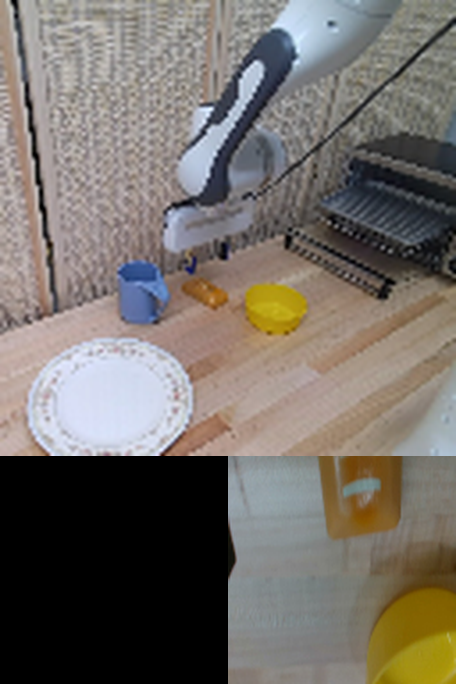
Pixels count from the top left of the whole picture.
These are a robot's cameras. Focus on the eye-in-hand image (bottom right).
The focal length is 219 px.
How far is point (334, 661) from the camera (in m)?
0.201
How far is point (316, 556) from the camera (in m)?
0.156
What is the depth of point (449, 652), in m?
0.197
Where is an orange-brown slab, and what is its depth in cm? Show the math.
Pixel: (359, 494)
Edge pixels: (323, 497), (399, 497)
Apparent size = 399 - 323 = 76 px
Real size ≈ 4.3 cm
Depth = focal length × real size / apparent size = 219 × 4.3 / 76 = 12.4 cm
